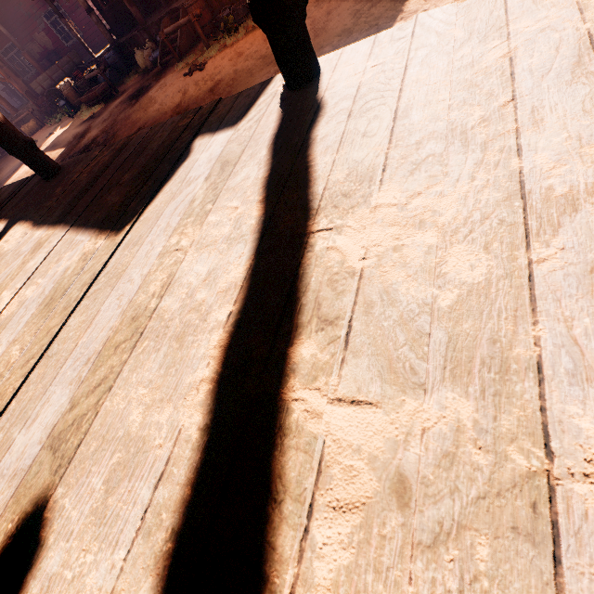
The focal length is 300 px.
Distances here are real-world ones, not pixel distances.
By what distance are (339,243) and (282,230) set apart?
0.32m

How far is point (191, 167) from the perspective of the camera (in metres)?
2.26

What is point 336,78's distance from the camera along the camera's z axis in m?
2.00

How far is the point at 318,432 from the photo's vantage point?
0.82 metres

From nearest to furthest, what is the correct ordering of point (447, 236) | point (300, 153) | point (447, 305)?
point (447, 305) → point (447, 236) → point (300, 153)

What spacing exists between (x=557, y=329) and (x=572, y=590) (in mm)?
511

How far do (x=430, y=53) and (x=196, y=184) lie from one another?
160 centimetres

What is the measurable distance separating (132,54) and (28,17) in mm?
9781

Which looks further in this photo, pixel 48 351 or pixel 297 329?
pixel 48 351

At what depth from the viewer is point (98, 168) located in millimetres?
3350

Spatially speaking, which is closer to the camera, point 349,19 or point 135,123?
point 349,19

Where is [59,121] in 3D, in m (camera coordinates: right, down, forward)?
(-12.07, -8.95, 15.12)

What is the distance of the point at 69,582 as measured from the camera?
2.93ft

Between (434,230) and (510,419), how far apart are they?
2.06 ft

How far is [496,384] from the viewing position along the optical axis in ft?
2.38

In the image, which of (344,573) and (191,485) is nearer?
(344,573)

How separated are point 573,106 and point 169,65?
43.9 feet

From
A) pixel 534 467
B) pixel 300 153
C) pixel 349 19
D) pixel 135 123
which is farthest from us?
pixel 135 123

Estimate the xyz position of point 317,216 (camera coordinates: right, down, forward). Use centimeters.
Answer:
(9, -36, 132)

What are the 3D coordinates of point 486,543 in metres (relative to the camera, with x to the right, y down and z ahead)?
(0.38, 0.49, 0.59)

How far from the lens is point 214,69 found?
7.64m

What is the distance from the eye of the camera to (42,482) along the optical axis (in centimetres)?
116

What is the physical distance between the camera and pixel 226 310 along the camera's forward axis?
124 cm
